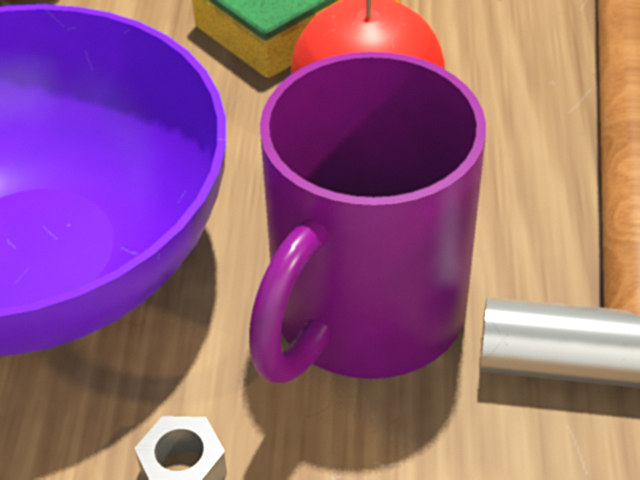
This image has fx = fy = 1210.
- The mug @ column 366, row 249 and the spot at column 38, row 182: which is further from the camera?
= spot at column 38, row 182
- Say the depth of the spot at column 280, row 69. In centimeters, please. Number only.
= 54.2
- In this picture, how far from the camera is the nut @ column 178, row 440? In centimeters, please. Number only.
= 40.7
